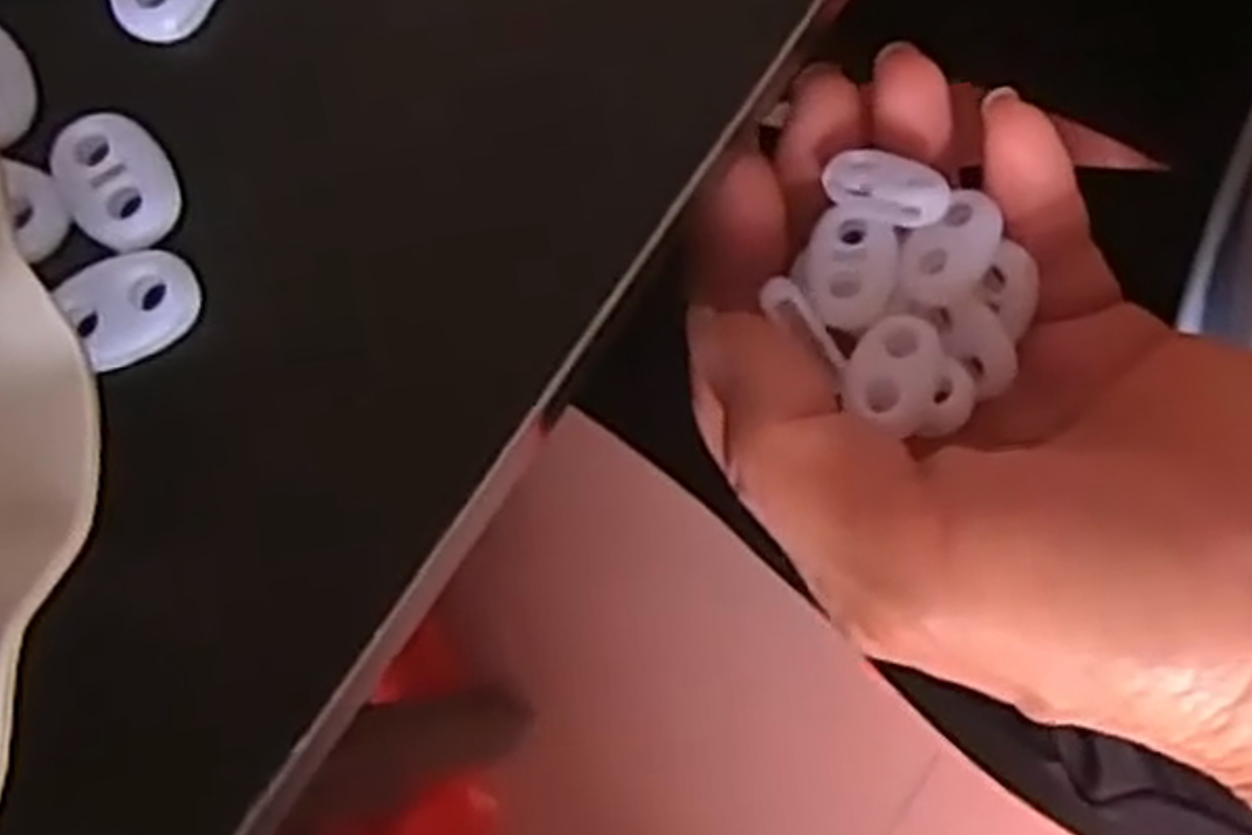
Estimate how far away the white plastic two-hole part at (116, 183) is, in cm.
21.4
